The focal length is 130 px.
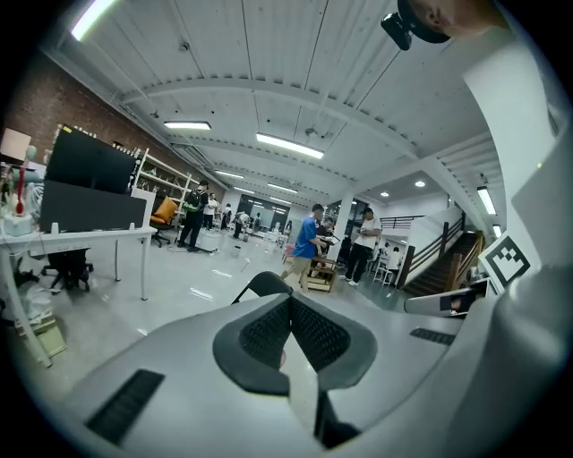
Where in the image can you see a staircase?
(443, 260)

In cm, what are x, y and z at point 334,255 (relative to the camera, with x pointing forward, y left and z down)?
(386.1, -134.8, 84.2)

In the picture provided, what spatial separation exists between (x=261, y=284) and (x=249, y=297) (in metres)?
1.179

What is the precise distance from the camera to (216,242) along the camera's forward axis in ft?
10.713

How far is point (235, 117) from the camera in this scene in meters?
2.143

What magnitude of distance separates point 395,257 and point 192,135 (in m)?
6.823

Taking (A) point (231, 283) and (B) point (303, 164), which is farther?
(B) point (303, 164)

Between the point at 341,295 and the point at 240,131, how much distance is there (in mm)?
4307

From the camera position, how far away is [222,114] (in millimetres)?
2055

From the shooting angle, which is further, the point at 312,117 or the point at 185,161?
the point at 185,161

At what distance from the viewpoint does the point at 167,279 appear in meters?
1.406

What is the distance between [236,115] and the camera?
2.081 meters

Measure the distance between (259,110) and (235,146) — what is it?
5.344 ft

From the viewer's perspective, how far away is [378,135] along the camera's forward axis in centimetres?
145.8

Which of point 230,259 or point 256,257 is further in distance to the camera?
point 256,257

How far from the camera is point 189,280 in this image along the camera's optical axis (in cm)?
163.3

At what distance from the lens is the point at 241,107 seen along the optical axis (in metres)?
1.858

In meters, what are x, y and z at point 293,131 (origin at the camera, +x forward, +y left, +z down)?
(2.301, -0.082, -1.844)
